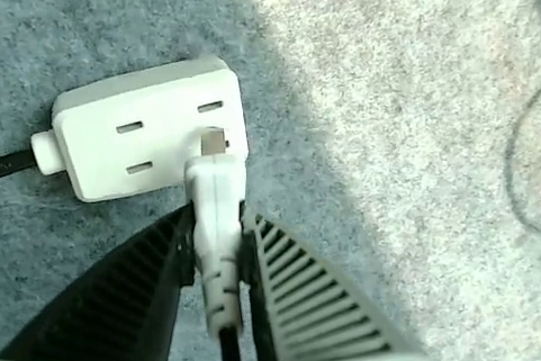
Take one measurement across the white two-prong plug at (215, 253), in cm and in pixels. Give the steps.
Real size ≈ 5.3 cm
Edges: (215, 129), (215, 337)
Apparent size = 337 − 129 = 208 px
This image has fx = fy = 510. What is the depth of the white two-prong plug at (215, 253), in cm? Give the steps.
Depth = focal length × real size / apparent size = 510 × 5.3 / 208 = 13.0 cm
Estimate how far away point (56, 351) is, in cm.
8.1
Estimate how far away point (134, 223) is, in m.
0.168
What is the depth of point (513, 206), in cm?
20.6
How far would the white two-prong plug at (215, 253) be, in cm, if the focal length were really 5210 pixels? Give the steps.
Depth = focal length × real size / apparent size = 5210 × 5.3 / 208 = 132.8 cm
